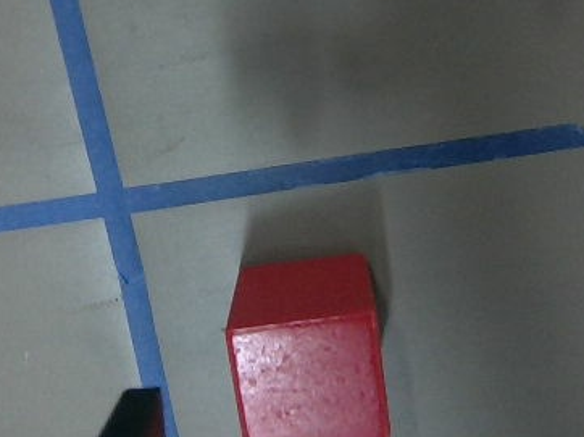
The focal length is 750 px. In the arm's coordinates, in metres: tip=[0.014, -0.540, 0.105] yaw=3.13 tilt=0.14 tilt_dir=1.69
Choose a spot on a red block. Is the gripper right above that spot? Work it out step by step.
Red block: pixel (304, 342)
Spot straight below the gripper: (358, 219)
Gap right in the picture ≈ -0.019 m
Gap up in the picture ≈ -0.020 m
Picture right, in the arm's axes = (cos(yaw), sin(yaw)) = (cos(3.13), sin(3.13)) = (-1.000, 0.012)
Picture up, in the arm's axes = (-sin(yaw), cos(yaw)) = (-0.012, -1.000)
Move = gap right · picture right + gap up · picture up = -0.019 · (-1.000, 0.012) + (-0.020) · (-0.012, -1.000) = (0.019, 0.020) m
Target = tip + move = (0.014, -0.540) + (0.019, 0.020) = (0.033, -0.520) m
Distance to move = √(0.019² + 0.020²) = 0.028 m
Lined up (within 0.02 m)? 0.028 ≥ 0.02, so no
